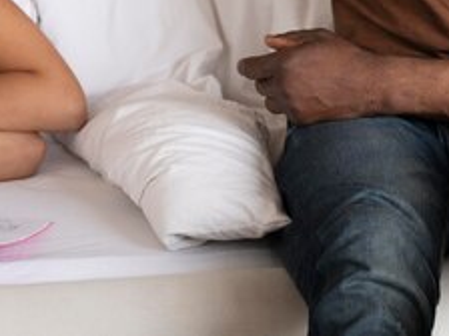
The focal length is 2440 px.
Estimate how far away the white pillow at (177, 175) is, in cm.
302.5
